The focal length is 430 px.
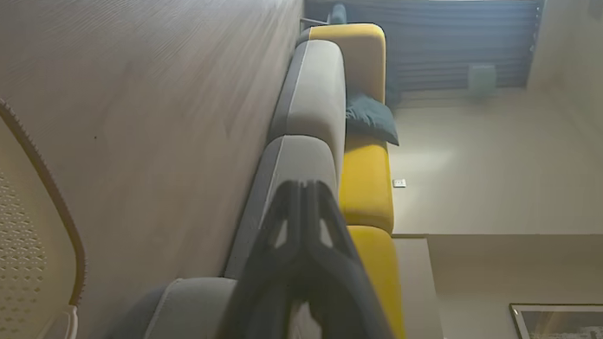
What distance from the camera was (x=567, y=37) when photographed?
388.5cm

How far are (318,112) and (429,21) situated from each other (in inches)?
88.06

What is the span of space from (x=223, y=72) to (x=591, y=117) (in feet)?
11.867

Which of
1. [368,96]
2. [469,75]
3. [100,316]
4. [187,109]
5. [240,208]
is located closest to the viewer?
[100,316]

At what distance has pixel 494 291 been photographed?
2759 millimetres

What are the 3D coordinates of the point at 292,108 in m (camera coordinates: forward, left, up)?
(2.190, 0.050, 0.317)

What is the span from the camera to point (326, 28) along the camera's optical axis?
3148 millimetres

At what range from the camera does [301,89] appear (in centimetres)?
235.5

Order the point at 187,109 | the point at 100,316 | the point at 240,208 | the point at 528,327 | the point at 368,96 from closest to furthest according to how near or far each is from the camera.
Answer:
1. the point at 100,316
2. the point at 187,109
3. the point at 240,208
4. the point at 528,327
5. the point at 368,96

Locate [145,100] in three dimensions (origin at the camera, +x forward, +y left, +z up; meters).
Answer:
(0.984, 0.360, 0.160)

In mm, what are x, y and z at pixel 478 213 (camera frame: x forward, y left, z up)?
(2868, -1199, -298)

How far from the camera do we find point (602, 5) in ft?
11.439

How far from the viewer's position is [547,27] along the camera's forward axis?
151.29 inches

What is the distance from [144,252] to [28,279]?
467mm

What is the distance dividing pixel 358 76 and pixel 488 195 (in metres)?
1.282

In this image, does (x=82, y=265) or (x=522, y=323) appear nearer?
(x=82, y=265)

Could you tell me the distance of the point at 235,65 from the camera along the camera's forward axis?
1.658 metres

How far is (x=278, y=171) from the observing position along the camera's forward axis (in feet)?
5.887

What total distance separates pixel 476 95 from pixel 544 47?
0.796 metres

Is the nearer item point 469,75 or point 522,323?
point 522,323

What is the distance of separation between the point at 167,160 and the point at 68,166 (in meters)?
0.370

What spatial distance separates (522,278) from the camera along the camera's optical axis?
111.35 inches

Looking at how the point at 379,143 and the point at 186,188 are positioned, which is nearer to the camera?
the point at 186,188
